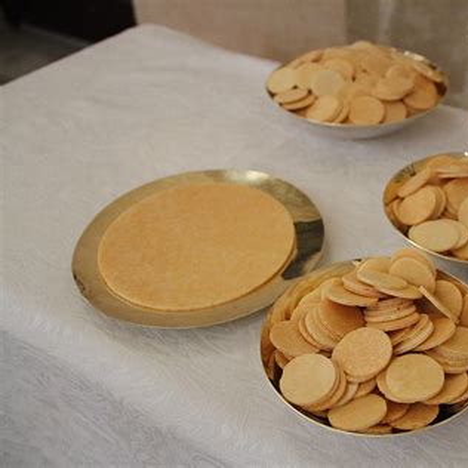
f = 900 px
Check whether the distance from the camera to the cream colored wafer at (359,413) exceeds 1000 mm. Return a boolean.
False
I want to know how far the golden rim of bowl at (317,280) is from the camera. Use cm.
~57.0 cm
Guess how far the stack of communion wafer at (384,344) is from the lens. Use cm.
~50.6 cm
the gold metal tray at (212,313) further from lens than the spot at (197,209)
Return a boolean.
False
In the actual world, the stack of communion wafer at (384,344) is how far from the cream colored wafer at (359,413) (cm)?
~4.2 cm
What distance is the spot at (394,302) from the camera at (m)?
~0.519 m
